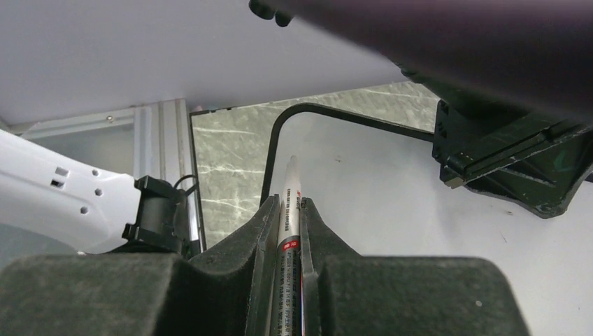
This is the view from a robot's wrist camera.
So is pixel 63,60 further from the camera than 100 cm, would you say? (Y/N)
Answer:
N
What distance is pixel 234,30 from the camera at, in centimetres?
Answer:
approximately 48.0 cm
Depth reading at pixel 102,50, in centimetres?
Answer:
approximately 44.8 cm
